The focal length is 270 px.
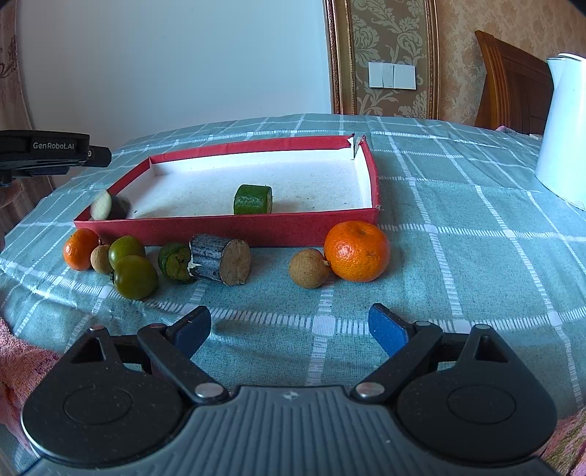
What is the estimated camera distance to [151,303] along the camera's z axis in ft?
0.578

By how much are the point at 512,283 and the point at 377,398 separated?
180 mm

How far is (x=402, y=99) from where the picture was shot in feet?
2.494

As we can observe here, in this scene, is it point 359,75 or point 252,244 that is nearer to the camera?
point 252,244

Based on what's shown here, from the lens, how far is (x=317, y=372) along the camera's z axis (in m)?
0.130

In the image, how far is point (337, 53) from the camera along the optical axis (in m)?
0.661

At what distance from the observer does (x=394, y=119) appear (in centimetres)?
53.9

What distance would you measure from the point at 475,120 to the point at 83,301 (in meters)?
1.260

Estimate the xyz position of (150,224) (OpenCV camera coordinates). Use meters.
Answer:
(-0.118, -0.017, 0.209)

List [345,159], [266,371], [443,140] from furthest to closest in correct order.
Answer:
1. [443,140]
2. [345,159]
3. [266,371]

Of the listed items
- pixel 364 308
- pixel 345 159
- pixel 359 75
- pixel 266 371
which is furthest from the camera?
pixel 359 75

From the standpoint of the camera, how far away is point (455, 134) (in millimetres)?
453

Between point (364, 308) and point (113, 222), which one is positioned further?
point (113, 222)

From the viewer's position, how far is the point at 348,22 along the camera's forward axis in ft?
1.976

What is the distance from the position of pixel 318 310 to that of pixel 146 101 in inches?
37.38

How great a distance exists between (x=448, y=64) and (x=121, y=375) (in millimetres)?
1145

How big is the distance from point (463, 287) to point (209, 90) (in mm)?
893

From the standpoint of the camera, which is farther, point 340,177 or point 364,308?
point 340,177

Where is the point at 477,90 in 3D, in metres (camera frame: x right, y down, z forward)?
(0.744, -0.611, 0.767)

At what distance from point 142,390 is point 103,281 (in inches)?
7.79

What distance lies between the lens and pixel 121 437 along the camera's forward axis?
3.4 centimetres

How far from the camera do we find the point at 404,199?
0.848ft

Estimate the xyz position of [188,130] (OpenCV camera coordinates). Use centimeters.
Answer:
(-26.6, -29.8, 63.8)
